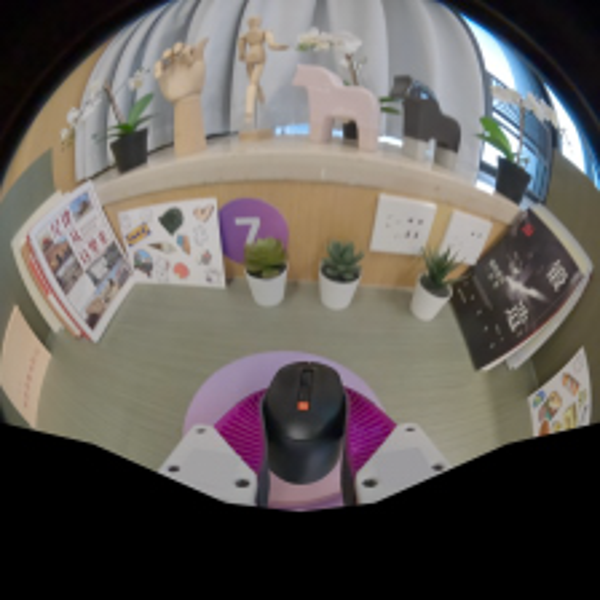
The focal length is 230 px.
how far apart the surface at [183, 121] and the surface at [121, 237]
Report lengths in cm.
My estimate is 24.1 cm.
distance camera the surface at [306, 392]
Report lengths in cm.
12.1 cm from the camera.
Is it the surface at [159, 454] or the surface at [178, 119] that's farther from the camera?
That's the surface at [178, 119].
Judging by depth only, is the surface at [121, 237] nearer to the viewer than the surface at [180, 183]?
No.
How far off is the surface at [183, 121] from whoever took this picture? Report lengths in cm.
The depth is 25.4 cm.
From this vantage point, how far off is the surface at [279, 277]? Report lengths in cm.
Close to 31.9 cm.
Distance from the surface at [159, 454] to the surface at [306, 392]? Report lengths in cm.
Roughly 22.3 cm.
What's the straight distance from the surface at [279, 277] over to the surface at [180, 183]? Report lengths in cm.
Just about 20.4 cm.
